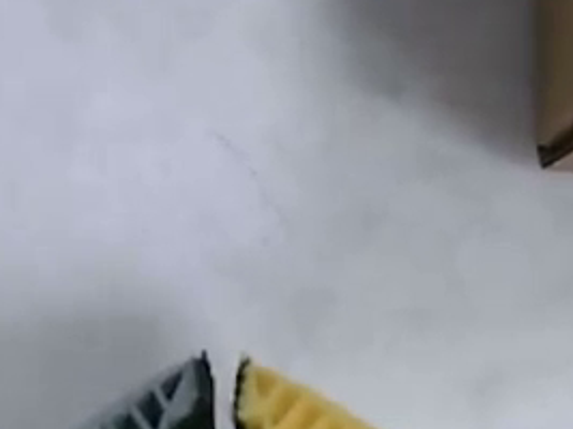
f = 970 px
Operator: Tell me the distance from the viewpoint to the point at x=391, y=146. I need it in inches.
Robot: I'd say 6.5 inches.
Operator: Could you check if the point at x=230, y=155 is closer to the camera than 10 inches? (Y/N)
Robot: Y
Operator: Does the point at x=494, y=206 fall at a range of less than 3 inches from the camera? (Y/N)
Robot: N
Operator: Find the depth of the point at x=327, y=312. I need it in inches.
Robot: It's 6.2 inches away.
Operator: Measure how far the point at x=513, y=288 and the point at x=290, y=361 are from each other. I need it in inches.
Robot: 1.5 inches or so.
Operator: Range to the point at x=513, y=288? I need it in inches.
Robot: 6.4 inches, roughly.
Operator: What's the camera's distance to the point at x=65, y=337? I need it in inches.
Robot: About 6.2 inches.
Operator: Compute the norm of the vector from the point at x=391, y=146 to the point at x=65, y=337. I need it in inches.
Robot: ~2.5 inches
